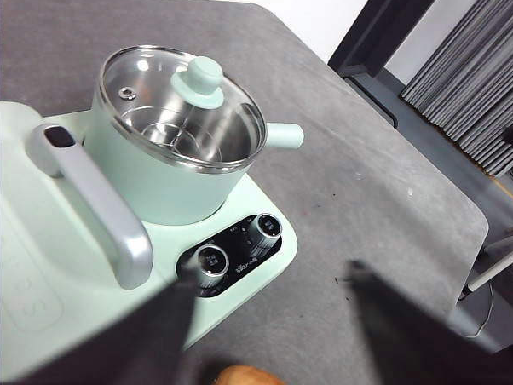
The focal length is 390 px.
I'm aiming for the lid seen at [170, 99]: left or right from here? Left for the lid seen at [170, 99].
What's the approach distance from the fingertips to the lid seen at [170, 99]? 0.257 metres more.
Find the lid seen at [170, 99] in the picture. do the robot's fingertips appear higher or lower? In the picture, the robot's fingertips appear lower than the lid seen at [170, 99].
